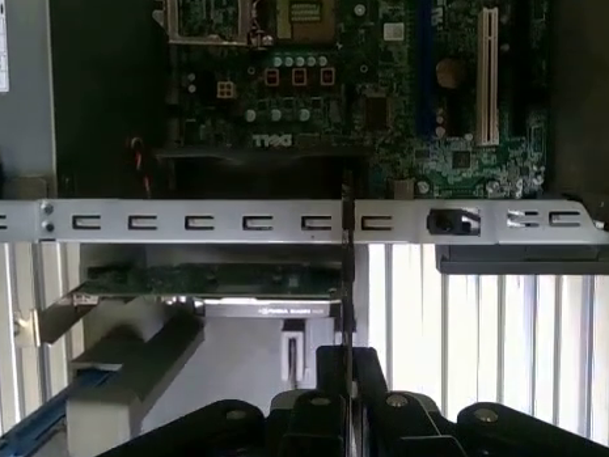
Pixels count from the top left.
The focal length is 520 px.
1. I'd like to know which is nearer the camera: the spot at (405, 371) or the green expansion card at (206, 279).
The green expansion card at (206, 279) is in front.
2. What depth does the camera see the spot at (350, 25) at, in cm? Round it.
It's about 33 cm away.
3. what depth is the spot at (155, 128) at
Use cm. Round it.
I'd say 33 cm.
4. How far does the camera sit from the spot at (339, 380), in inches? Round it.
Estimated at 5 in.
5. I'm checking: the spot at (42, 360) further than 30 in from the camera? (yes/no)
No
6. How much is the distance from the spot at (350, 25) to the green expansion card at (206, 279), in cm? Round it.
I'd say 19 cm.
